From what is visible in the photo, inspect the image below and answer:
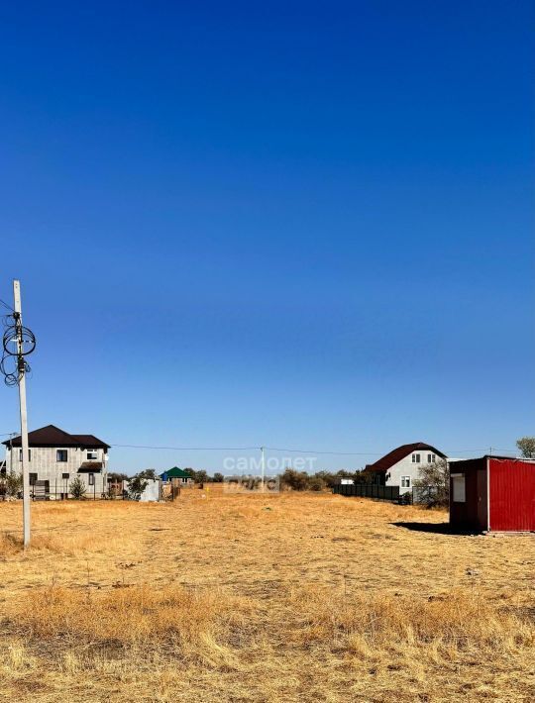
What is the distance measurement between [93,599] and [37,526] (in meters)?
21.4

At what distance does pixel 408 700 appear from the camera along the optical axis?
24.4ft

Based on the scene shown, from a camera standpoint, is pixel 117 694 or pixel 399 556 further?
pixel 399 556

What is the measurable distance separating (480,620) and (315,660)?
346 cm

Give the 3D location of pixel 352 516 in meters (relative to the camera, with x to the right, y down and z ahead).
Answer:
(5.60, 10.90, 43.84)

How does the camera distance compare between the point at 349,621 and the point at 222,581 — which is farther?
the point at 222,581

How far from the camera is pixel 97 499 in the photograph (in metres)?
69.8

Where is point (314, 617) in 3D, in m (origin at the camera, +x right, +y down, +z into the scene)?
(0.83, 4.67, 11.65)

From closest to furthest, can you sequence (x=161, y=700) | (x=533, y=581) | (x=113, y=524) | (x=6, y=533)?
(x=161, y=700)
(x=533, y=581)
(x=6, y=533)
(x=113, y=524)

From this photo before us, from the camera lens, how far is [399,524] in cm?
3584

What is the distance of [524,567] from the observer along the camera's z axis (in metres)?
18.7

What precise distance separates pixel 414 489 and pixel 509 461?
3525 cm

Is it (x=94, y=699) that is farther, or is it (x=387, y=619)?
(x=387, y=619)

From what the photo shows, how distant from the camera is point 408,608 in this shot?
1222cm

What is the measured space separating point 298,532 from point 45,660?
72.7 feet

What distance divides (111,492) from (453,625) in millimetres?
66215

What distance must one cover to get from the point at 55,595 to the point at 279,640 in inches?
211

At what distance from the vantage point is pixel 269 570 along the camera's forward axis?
1800cm

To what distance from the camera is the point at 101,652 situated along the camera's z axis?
9.57 meters

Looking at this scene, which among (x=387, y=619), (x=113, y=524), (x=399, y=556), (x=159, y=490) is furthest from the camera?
(x=159, y=490)

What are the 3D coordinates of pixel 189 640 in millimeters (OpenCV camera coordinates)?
(-1184, 4398, 10102)

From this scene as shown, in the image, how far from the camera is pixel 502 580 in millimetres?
16219

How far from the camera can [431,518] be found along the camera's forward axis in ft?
137
